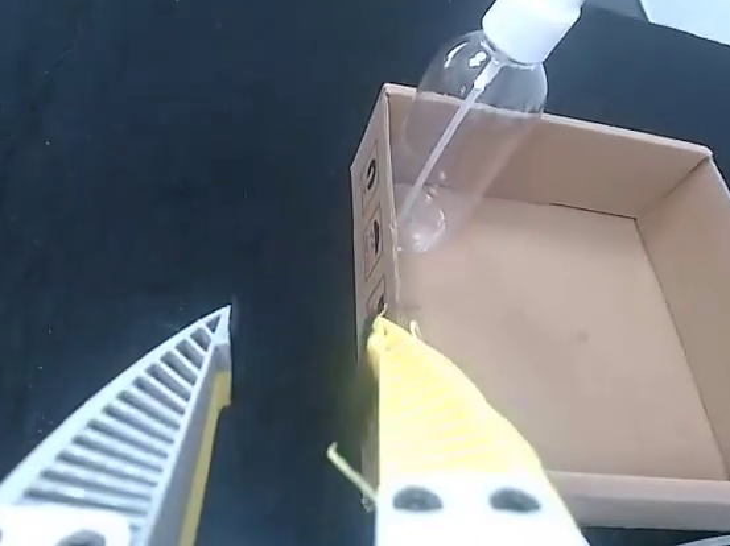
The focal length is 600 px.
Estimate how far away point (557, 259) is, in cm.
28.5
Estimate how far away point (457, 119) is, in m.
0.201
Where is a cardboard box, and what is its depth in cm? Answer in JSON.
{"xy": [582, 298], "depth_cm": 27.5}
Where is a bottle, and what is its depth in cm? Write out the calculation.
Pixel: (479, 98)
Edge pixels: (455, 41), (544, 102)
Span in pixels = √((544 - 455)² + (102 - 41)²) = 108 px
Real span ≈ 3.6 cm
Distance from the camera = focal length × real span / span in pixels = 600 × 3.6 / 108 = 20.0 cm
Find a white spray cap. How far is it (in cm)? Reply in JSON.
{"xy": [535, 11], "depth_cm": 16.9}
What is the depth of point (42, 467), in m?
0.081
